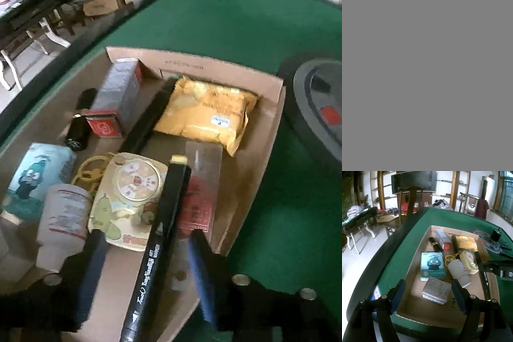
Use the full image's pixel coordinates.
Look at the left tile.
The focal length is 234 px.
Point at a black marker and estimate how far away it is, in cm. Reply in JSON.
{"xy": [154, 262], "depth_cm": 12.6}
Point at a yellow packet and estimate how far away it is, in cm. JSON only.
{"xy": [206, 115], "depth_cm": 16.7}
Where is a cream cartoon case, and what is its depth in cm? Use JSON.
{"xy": [127, 198], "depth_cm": 14.8}
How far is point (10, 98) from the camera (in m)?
1.733
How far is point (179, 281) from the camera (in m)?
0.138
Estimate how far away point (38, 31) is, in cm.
156.2
